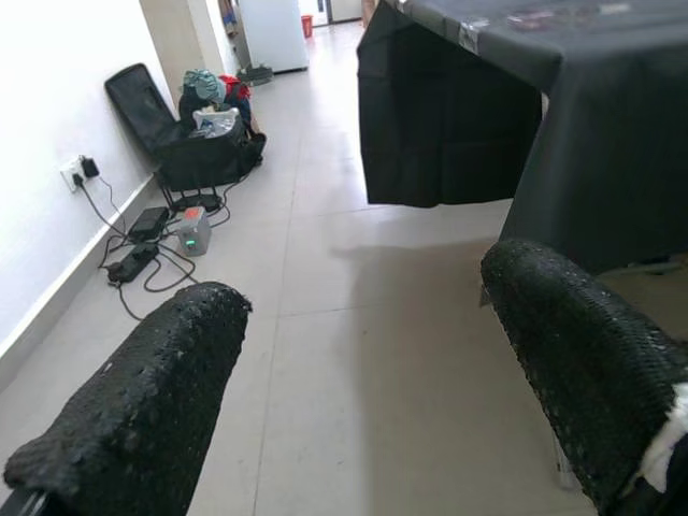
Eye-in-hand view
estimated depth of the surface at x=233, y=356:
9.7 cm
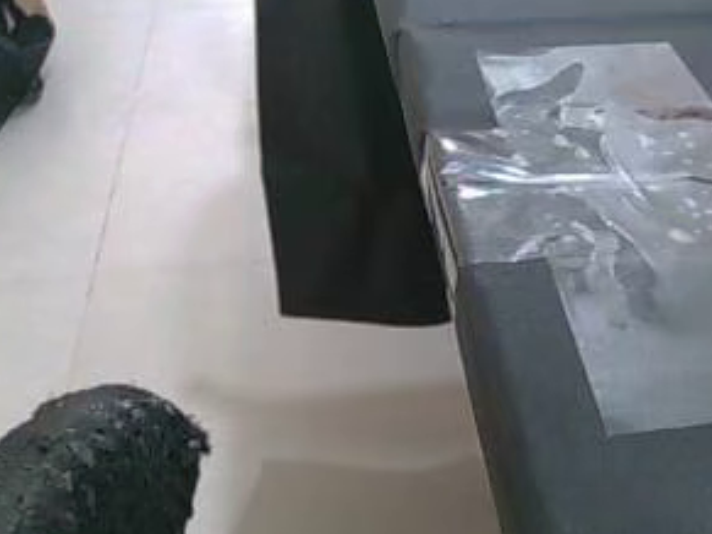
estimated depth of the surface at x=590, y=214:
21.8 cm
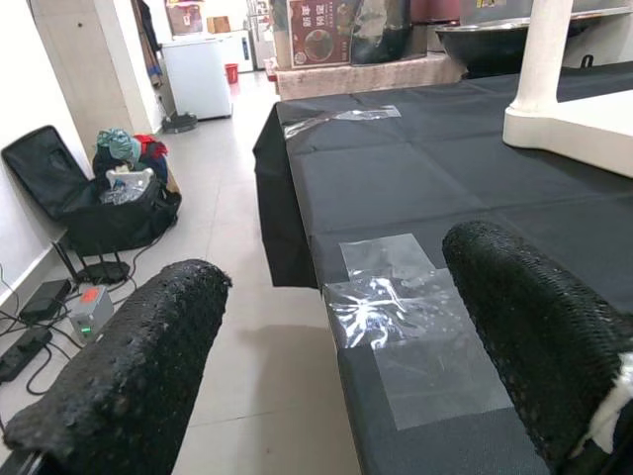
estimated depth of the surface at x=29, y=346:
125.5 cm
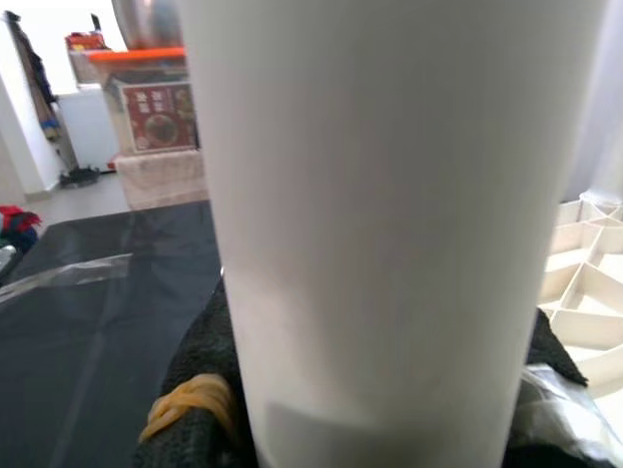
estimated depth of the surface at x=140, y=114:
108.9 cm
